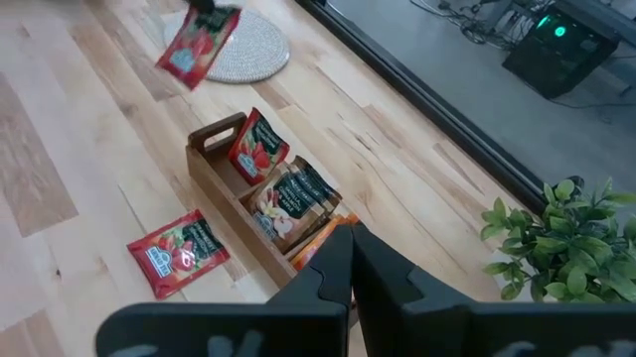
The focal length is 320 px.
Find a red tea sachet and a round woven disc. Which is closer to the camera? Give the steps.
Red tea sachet: at (180, 252), depth ≈ 31.9 cm
Round woven disc: at (252, 58), depth ≈ 51.0 cm
Compare the depths: 31.9 < 51.0
Answer: red tea sachet
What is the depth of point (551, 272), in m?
0.313
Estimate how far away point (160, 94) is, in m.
0.432
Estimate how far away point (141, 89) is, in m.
0.429
